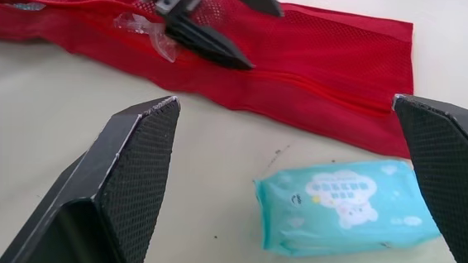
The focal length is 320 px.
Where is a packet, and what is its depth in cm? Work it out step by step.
Pixel: (346, 209)
Opposite edges: (343, 162), (351, 252)
Apparent size = √((351 − 343)² + (252 − 162)²) = 90 px
Physical size ≈ 4.9 cm
Depth = focal length × physical size ÷ apparent size = 320 × 4.9 ÷ 90 = 17.4 cm
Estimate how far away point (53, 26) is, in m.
0.297
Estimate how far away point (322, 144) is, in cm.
23.3
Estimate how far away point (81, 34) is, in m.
0.298
